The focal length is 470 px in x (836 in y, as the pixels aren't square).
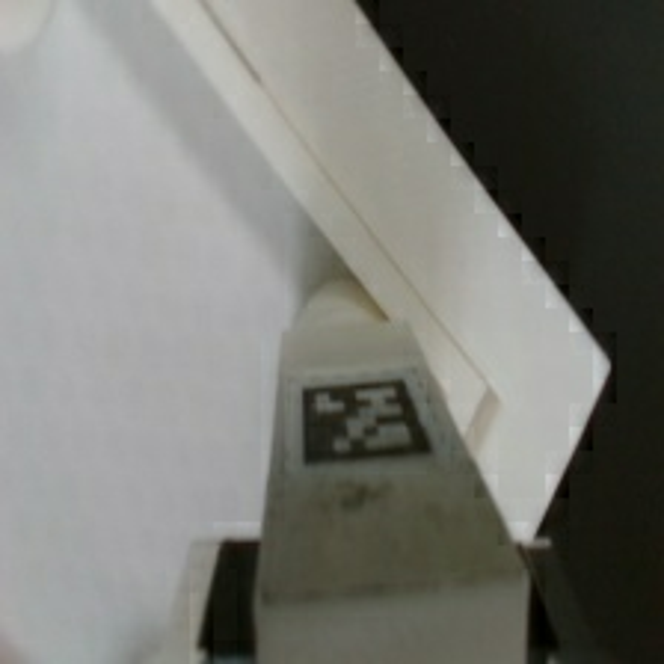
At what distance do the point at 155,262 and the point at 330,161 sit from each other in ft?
0.193

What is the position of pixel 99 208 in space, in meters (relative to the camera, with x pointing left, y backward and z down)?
(0.067, -0.133, -0.019)

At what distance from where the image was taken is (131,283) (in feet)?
0.445

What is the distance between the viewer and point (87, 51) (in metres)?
0.128

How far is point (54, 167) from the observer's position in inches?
5.17

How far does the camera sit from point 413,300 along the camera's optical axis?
11.2cm

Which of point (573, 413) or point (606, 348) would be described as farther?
point (606, 348)

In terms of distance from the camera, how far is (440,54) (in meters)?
0.131

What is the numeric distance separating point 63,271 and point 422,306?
0.334 feet

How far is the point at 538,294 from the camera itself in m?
0.112

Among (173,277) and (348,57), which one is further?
(173,277)

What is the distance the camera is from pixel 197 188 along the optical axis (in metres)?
0.133

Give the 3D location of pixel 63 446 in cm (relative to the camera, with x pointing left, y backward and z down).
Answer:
(8.2, -14.1, 2.0)

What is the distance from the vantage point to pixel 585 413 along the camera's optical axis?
0.116m

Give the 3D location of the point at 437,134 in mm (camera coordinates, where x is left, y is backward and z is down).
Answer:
(-23, -106, -25)

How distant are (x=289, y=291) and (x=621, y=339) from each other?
101 millimetres

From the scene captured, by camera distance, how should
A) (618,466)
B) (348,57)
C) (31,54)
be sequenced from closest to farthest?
(348,57), (31,54), (618,466)

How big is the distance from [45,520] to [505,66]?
0.512ft

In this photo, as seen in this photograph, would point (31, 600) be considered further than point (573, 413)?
Yes

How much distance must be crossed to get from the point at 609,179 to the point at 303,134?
0.300 ft

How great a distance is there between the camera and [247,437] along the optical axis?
142 mm

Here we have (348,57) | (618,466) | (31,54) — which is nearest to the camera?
(348,57)

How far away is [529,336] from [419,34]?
5.5 cm
